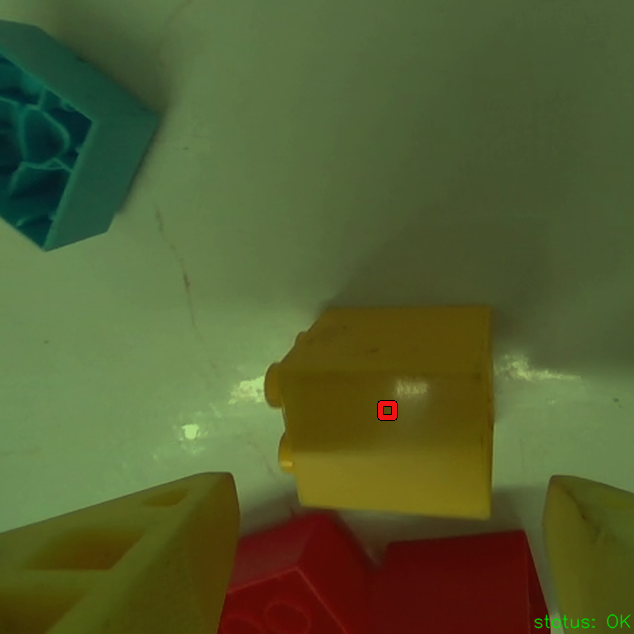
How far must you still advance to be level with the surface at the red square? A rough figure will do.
roughly 7mm
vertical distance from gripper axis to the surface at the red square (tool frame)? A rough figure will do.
up by 14mm
